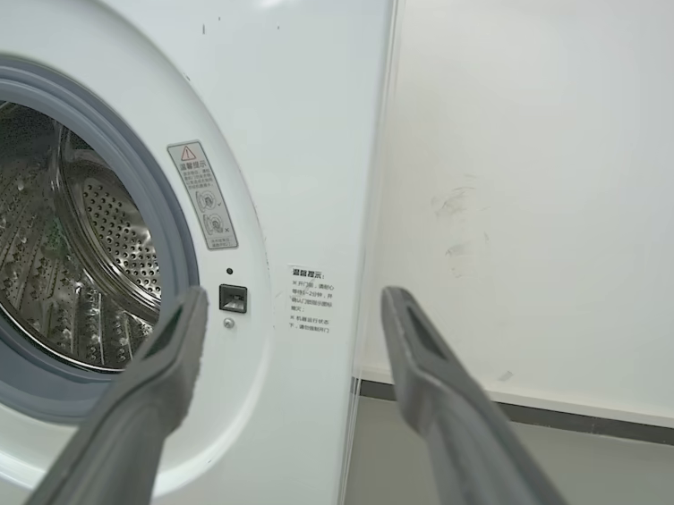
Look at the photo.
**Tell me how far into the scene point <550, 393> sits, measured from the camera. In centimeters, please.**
95.6

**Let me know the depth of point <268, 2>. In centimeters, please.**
26.1

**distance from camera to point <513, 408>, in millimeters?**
967

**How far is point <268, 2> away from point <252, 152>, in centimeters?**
8.7

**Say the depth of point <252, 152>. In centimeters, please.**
28.7

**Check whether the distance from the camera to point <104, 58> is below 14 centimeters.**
no

